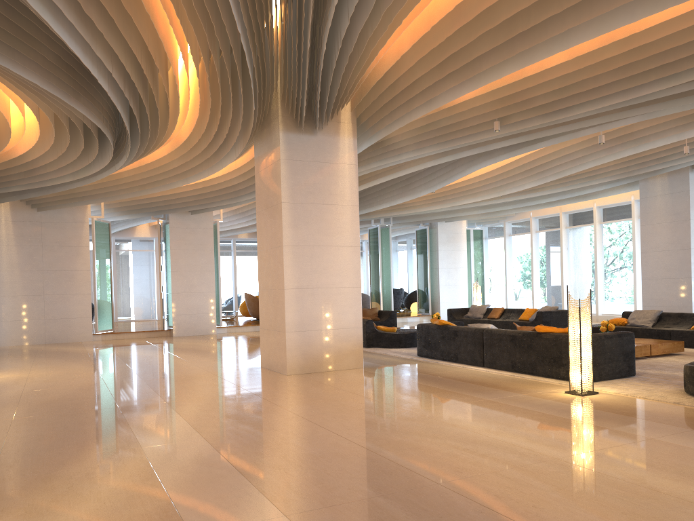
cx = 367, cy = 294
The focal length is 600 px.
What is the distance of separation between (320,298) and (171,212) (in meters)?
9.65

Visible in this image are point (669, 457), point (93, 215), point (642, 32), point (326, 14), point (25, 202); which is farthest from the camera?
point (93, 215)

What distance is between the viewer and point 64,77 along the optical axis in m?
6.82

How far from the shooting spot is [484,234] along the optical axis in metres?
23.2

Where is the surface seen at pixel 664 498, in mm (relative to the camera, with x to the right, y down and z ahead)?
(1665, 1138, 3373)

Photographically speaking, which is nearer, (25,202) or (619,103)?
(619,103)

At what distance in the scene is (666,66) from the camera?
22.9ft

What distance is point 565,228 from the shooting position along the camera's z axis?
19.5m

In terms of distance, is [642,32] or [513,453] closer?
[513,453]

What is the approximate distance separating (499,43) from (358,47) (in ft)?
5.04

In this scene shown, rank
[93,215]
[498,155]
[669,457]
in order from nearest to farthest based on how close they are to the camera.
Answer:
[669,457]
[498,155]
[93,215]

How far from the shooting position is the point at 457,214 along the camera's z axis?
64.7 feet

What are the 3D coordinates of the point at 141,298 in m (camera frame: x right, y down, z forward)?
(-9.07, 0.14, 24.07)

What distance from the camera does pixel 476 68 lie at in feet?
22.0

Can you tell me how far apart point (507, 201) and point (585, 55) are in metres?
10.8

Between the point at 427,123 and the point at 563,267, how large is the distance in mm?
11341

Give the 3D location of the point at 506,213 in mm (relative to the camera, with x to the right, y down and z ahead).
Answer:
(4461, -2629, 19318)

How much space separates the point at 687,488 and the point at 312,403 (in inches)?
151

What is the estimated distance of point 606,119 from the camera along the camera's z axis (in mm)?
8593

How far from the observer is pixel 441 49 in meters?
6.75

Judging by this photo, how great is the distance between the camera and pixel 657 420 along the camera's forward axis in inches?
206

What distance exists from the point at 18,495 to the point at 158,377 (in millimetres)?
5223

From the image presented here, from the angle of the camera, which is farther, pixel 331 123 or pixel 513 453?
pixel 331 123
